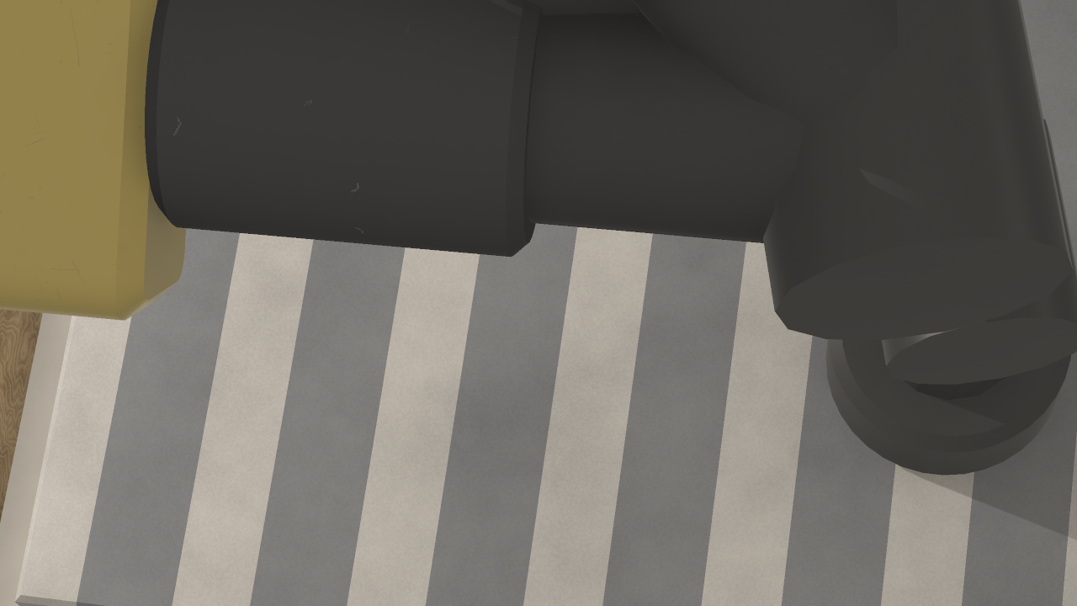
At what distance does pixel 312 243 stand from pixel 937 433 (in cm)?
21.7

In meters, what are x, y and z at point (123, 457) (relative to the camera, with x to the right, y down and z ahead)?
(-0.134, 0.050, 0.916)

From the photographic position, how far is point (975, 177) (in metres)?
0.52

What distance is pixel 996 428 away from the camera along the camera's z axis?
86.3cm

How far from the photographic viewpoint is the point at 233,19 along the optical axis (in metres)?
0.53

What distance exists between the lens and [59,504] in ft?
2.99

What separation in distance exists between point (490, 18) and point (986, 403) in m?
0.37

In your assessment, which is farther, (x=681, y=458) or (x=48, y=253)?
(x=681, y=458)

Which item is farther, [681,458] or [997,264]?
[681,458]

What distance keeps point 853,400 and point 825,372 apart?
0.04m

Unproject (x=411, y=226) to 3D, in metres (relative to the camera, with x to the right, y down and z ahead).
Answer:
(-0.024, -0.015, 0.543)

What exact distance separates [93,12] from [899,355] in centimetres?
31.5

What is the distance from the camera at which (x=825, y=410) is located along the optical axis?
35.60 inches

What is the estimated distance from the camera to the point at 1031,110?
0.54 meters

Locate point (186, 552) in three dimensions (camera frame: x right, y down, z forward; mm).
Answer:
(-112, 80, 904)

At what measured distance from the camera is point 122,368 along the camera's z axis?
36.43 inches

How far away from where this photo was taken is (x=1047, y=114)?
3.053 ft

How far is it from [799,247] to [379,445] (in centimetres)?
40.0

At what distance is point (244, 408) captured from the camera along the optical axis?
3.012ft

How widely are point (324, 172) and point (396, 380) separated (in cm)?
38.5
